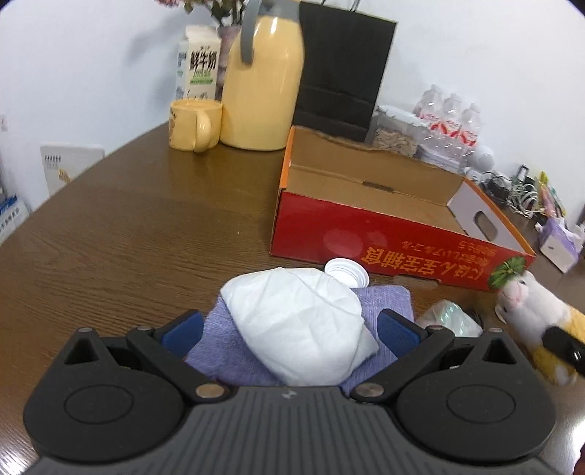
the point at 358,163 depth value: 42 cm.
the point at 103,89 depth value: 62 cm.
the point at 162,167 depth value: 37 cm.
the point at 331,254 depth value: 25 cm.
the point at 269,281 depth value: 19 cm.
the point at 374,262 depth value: 25 cm.
